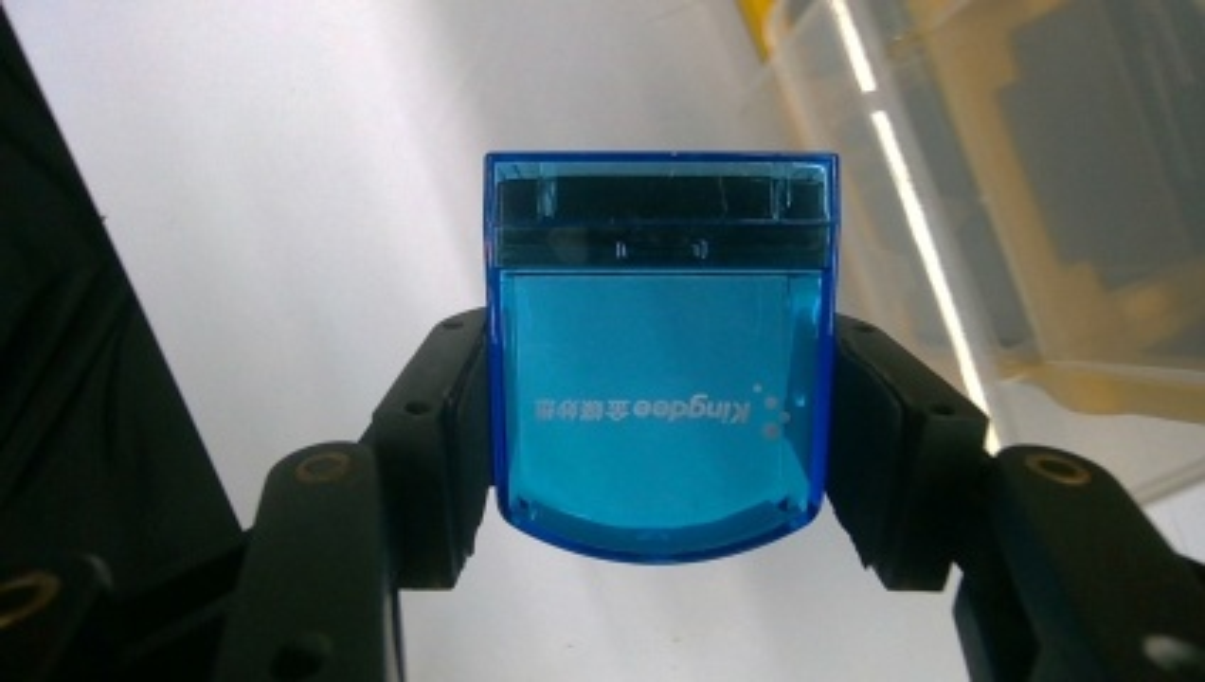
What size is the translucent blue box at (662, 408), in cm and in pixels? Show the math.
Physical size ≈ 5.7 cm
Opposite edges: (662, 154), (662, 561)
Size in pixels = 561 - 154 = 407 px
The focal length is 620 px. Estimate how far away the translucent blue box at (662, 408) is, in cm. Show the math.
Distance = focal length × physical size / size in pixels = 620 × 5.7 / 407 = 8.7 cm
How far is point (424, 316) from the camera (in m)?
0.299
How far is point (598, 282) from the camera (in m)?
0.085
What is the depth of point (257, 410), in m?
0.293
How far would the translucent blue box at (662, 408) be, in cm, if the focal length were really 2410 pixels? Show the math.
Distance = focal length × physical size / size in pixels = 2410 × 5.7 / 407 = 33.8 cm
